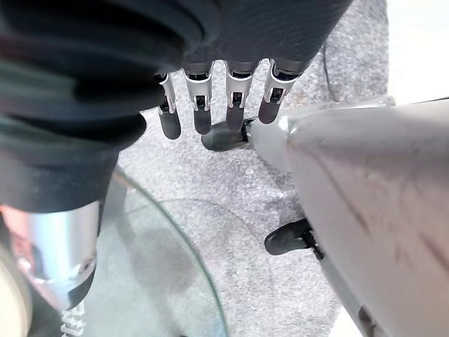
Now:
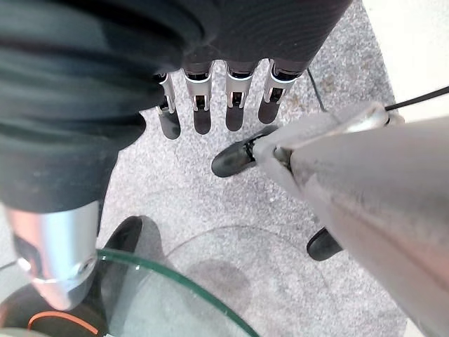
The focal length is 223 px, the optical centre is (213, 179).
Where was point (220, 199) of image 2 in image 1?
[200, 170]
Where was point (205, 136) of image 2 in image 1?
hidden
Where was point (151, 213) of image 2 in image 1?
[125, 164]
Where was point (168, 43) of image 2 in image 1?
on the gripper
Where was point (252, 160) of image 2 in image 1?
[244, 140]
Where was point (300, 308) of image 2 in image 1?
[241, 295]
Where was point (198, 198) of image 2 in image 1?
[178, 163]
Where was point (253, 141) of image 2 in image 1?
[250, 122]
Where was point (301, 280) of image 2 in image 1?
[250, 269]
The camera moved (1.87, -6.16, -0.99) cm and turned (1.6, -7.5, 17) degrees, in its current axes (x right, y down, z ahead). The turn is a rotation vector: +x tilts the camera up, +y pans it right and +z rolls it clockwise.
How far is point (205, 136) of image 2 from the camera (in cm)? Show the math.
In image 1: hidden, so can't triangulate
Estimated depth ≈ 57.9 cm
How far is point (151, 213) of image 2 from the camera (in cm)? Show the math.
In image 1: (125, 164)
Lens distortion: small
With the camera's turn undone = (125, 164) rotated by (-1.6, 7.5, -17) degrees = (157, 192)
Parallax in y = 192 - 213 = -21 px
Pixels from centre = 192 - 179 = 13 px
Depth = (focal length × move down - pixels from centre × move ahead) / parallax = (223 × (-6.16) - 13 × (-0.99)) / (-21) = (-1373.68 - (-12.87)) / (-21) = -1360.81 / (-21) = 64.8 cm
